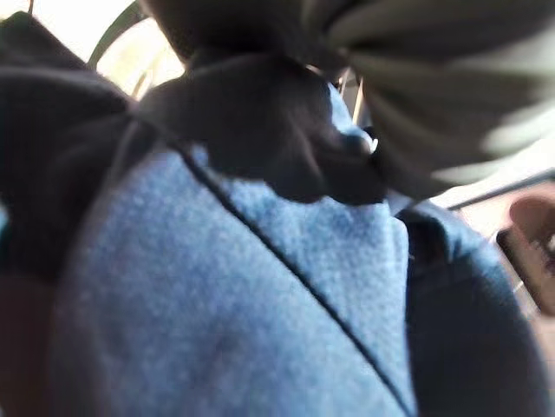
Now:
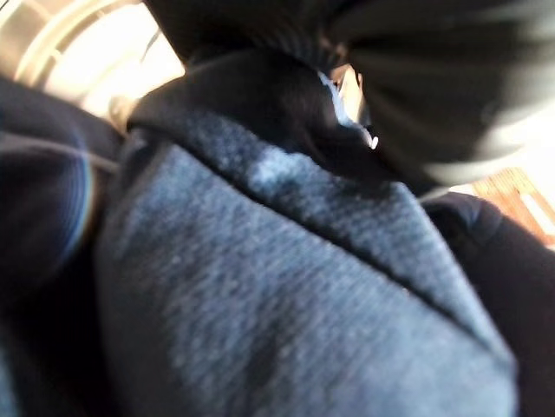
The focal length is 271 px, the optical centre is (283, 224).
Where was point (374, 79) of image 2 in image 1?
on the gripper
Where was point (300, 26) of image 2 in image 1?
on the gripper
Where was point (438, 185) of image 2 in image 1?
on the gripper
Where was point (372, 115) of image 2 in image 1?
on the gripper
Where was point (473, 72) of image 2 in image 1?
on the gripper
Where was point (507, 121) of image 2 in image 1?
on the gripper
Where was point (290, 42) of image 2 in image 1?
on the gripper
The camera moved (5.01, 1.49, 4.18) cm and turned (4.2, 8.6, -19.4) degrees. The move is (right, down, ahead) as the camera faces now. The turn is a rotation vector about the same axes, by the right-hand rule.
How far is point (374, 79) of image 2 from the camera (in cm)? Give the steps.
Same point in image 1: it moves with the camera, so can't triangulate
Estimated depth ≈ 5.7 cm
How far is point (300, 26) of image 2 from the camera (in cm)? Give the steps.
Same point in image 1: it moves with the camera, so can't triangulate
Estimated depth ≈ 6.1 cm
